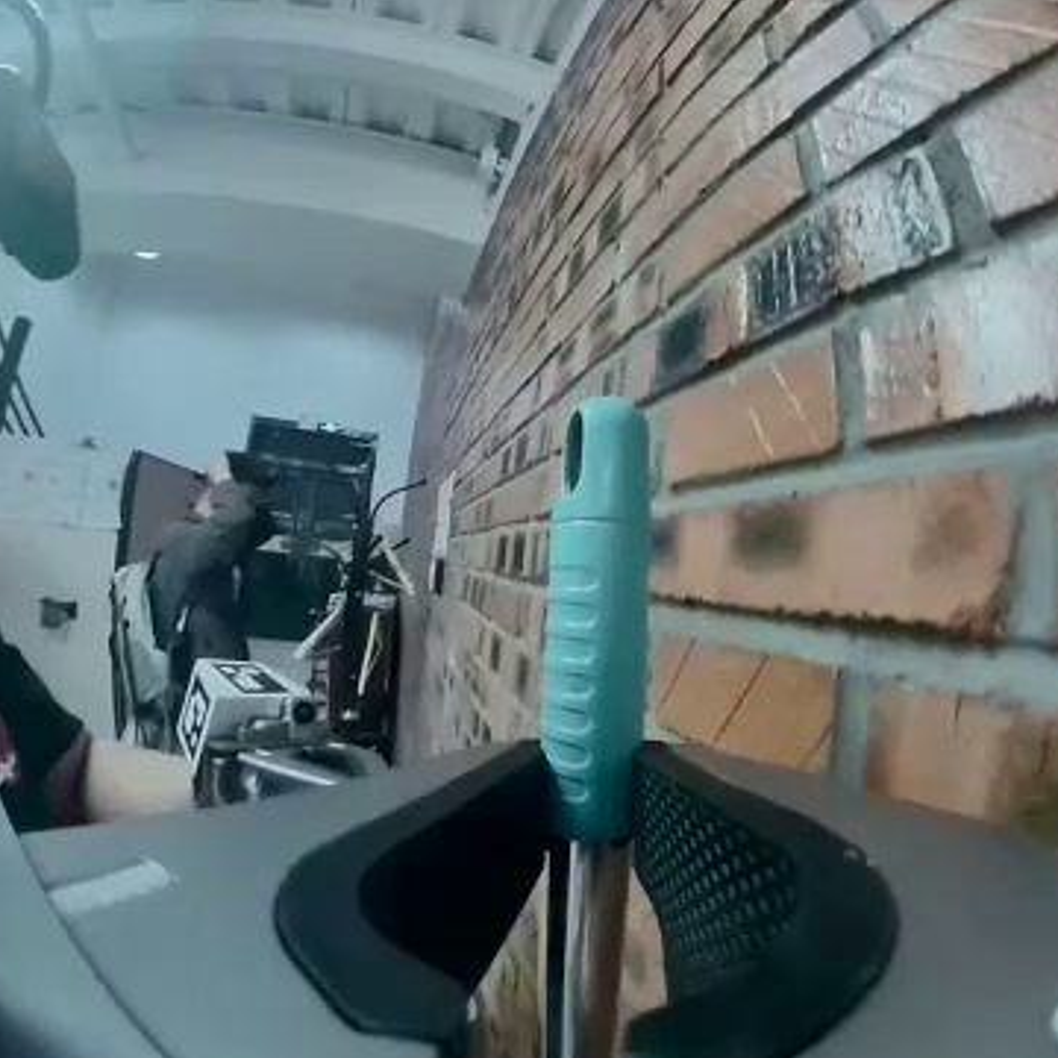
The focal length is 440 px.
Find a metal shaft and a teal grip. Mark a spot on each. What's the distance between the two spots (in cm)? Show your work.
Metal shaft: pixel (589, 880), depth ≈ 10.0 cm
Teal grip: pixel (595, 598), depth ≈ 10.5 cm
Gap in the image plane ≈ 7.7 cm
Depth gap = 10.5 - 10.0 = 0.5 cm
Distance = √(gap in the image plane² + depth gap²) = √(7.7² + 0.5²) = 7.7 cm
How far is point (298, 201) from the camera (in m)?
1.12
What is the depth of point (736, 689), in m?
0.18
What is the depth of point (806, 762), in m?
0.14
